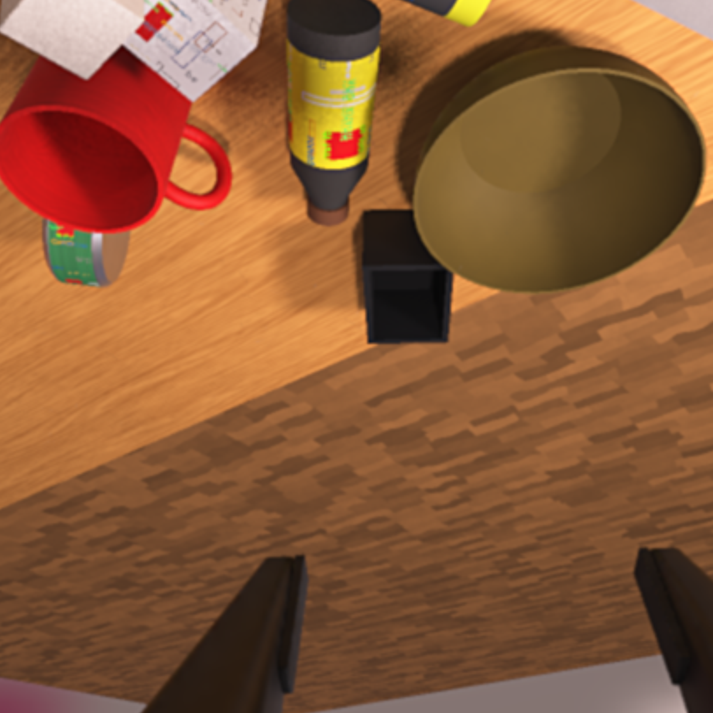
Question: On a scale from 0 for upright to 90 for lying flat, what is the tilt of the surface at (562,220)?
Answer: 35°

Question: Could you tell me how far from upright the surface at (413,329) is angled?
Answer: 0°

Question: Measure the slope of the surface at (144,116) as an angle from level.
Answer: 90°

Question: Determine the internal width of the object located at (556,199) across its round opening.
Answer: 6.7 in

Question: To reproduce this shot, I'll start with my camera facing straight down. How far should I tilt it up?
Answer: 54°

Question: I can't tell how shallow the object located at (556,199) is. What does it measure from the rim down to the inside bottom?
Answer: 2.7 in

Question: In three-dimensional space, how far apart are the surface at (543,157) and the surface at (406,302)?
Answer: 6.6 in

